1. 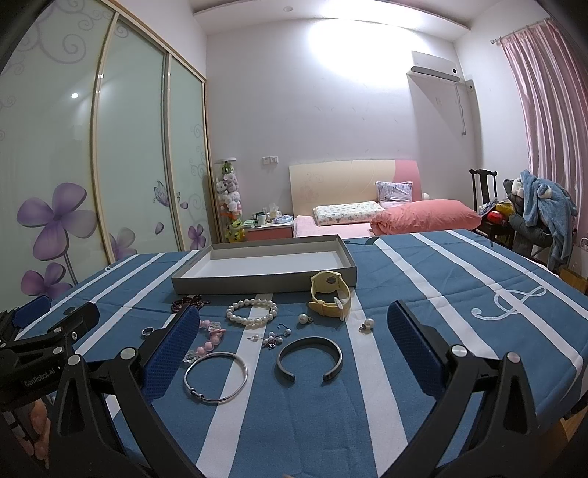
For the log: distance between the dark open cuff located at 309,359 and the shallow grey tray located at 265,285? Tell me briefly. Close to 16.4 cm.
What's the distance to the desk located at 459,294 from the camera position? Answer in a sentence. It's roughly 27.3 cm from the lens.
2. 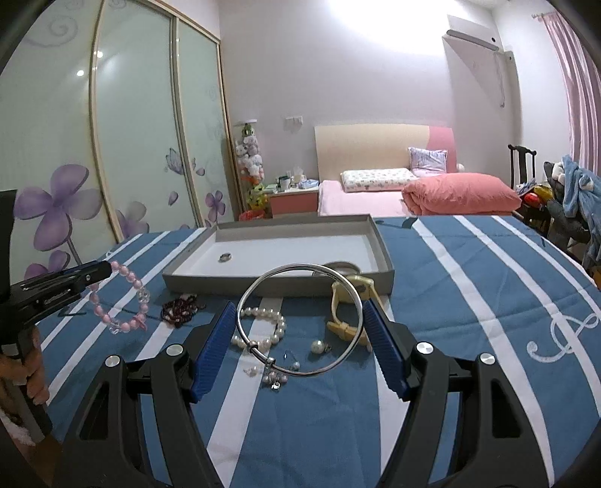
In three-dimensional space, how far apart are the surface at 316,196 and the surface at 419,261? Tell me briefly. About 175.0 cm, straight-line.
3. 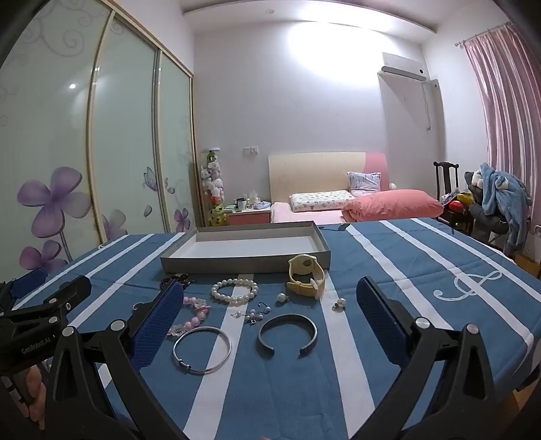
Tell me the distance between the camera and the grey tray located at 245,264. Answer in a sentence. Its depth is about 35.8 cm.
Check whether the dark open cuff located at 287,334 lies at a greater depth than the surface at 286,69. no
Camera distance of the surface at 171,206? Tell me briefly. Somewhere near 176.9 cm.
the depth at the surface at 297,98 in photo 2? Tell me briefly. Roughly 196.4 cm.
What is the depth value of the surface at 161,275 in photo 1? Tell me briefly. About 46.8 cm from the camera.
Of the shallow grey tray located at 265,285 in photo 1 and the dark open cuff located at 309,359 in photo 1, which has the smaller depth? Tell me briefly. The dark open cuff, it seems.
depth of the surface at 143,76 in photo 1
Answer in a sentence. It's about 104.6 cm away.
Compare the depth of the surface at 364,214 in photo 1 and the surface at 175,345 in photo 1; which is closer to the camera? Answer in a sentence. It looks like the surface at 175,345 in photo 1 is nearer.
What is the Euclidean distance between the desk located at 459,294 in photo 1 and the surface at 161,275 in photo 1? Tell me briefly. Around 59.9 cm.
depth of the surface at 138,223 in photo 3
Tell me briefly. About 129.0 cm.
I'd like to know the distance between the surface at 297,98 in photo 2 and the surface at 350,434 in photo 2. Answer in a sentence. It's about 242.1 cm.
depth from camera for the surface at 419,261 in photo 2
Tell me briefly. Approximately 32.4 cm.
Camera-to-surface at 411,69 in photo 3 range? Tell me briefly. Maybe 182.4 cm.
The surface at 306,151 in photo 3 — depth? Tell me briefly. 233.2 cm from the camera.
